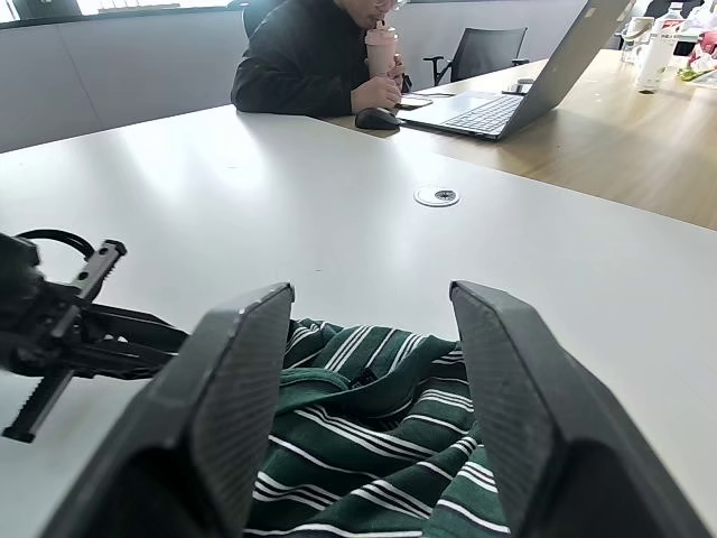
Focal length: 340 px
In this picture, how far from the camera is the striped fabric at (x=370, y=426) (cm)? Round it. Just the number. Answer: 20
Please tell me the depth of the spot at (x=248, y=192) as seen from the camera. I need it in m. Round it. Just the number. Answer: 0.50
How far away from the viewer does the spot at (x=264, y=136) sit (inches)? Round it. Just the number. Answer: 28
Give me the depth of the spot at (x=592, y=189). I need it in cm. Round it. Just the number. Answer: 46
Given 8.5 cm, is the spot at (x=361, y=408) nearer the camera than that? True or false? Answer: false
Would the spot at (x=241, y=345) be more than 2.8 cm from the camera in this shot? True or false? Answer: true
